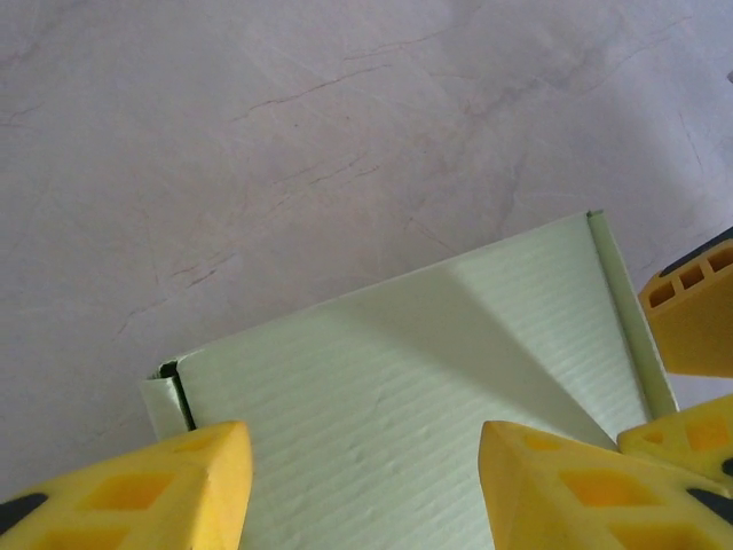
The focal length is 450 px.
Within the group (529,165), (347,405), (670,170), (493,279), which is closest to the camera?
(347,405)

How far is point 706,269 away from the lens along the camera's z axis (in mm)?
160

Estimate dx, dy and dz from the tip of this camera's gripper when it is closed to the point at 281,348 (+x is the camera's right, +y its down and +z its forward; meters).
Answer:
(-0.021, -0.017, 0.020)

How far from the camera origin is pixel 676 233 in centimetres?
25.2

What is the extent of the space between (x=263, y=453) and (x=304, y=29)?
15.0cm

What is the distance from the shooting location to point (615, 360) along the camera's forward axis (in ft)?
0.485

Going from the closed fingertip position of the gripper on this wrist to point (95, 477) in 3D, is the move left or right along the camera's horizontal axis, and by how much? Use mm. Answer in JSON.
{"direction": "left", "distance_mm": 41}

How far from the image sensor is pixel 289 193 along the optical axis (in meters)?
0.155

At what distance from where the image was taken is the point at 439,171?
7.29 inches

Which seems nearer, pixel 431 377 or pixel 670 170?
pixel 431 377

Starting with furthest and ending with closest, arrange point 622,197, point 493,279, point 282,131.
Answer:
1. point 622,197
2. point 282,131
3. point 493,279

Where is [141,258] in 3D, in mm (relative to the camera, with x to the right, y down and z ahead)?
(-64, -5, 131)

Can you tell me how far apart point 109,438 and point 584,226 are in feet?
0.519

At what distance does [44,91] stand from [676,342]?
0.228m

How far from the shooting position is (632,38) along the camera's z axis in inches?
10.57

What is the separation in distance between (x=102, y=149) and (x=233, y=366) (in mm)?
78

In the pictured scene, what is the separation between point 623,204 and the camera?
23.5 centimetres

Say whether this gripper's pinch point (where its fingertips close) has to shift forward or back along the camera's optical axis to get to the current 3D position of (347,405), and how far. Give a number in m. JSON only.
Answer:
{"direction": "forward", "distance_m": 0.022}

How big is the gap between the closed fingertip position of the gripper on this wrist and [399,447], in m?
0.028

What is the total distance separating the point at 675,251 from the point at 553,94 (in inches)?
4.42

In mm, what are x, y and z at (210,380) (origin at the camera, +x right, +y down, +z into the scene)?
(-36, 25, 107)

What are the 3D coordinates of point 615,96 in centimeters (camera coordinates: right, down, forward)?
(14.3, -10.1, 25.0)

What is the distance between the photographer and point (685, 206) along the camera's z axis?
0.261 meters

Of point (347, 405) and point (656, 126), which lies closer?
point (347, 405)

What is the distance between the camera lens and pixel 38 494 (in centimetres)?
6.3

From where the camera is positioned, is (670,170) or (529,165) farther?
(670,170)

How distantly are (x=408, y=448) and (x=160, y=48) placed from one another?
14.5 centimetres
